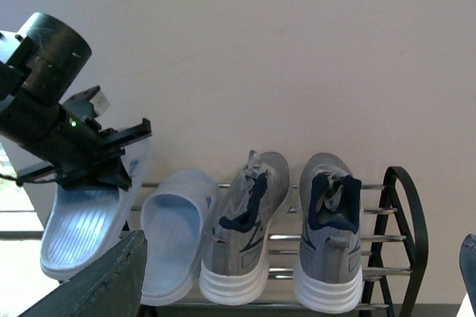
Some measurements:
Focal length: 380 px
How would the gripper need to translate, in its own coordinates, for its tips to touch the sneaker seen at (328, 287)?
A) 53 millimeters to the right, 265 millimeters up, 218 millimeters forward
B) 53 millimeters to the left, 265 millimeters down, 218 millimeters forward
C) 53 millimeters to the right, 265 millimeters down, 218 millimeters forward
D) 53 millimeters to the left, 265 millimeters up, 218 millimeters forward

C

What depth would a depth sensor at the camera report for the slipper seen at (86, 220)?
A) 1728 millimeters
B) 686 millimeters
C) 432 millimeters
D) 1089 millimeters

C

